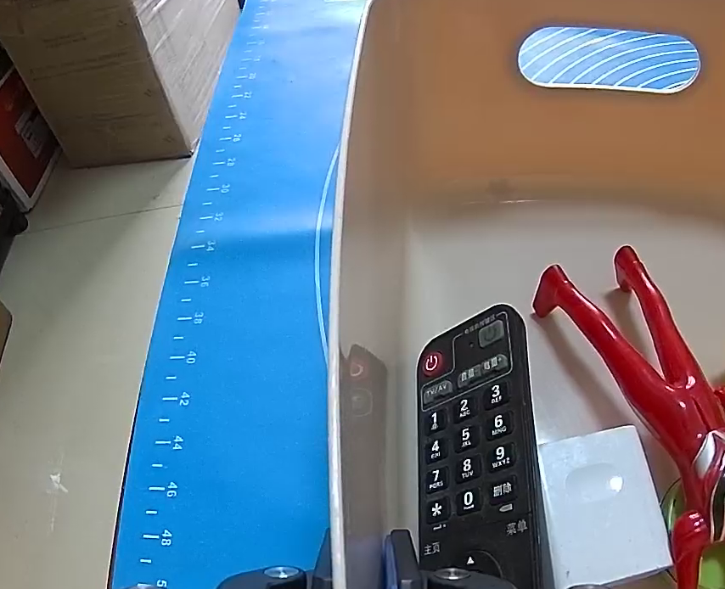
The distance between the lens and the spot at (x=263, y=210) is 30 cm.
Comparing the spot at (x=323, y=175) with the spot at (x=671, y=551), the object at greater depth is the spot at (x=323, y=175).
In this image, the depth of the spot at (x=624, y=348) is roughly 21 cm.
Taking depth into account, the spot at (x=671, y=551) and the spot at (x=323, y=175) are 23 cm apart.
